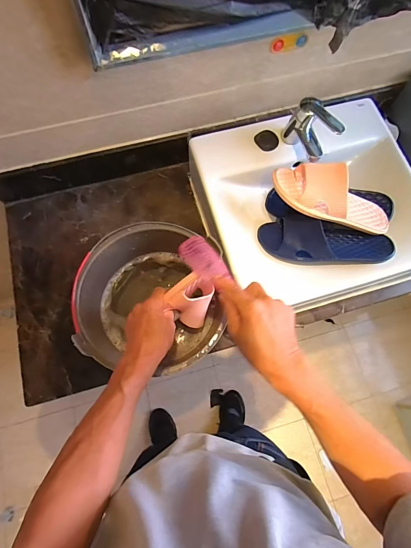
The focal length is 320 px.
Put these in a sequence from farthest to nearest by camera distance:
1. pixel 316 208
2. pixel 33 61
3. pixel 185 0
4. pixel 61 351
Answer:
1. pixel 61 351
2. pixel 316 208
3. pixel 33 61
4. pixel 185 0

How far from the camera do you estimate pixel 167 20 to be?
0.487 m

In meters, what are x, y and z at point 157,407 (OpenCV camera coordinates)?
(-0.204, 0.565, 1.335)

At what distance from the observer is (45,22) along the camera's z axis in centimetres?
46.9

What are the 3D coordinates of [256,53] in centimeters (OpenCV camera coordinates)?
(9.6, -41.7, 59.8)

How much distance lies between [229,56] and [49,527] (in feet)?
2.432

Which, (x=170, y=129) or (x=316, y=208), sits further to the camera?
(x=170, y=129)

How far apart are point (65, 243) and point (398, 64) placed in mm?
876

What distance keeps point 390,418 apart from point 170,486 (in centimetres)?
123.6

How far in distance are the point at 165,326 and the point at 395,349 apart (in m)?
1.358

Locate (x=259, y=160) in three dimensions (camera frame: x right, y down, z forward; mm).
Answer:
(119, -250, 697)

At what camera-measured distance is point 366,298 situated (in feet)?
2.441

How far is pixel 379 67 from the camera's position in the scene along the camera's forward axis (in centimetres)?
70.0

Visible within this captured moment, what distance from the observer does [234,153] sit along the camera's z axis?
0.704 m

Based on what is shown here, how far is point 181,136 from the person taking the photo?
2.487 feet

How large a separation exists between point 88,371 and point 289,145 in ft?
2.201

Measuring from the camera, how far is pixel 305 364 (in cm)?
40.0

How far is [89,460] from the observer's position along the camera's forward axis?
14.54 inches

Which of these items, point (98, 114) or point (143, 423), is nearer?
point (98, 114)

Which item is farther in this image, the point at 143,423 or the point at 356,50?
the point at 143,423

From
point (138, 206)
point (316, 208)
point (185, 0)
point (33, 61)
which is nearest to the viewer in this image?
point (185, 0)

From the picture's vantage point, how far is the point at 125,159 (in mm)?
783

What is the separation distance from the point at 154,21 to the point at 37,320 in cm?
64.4
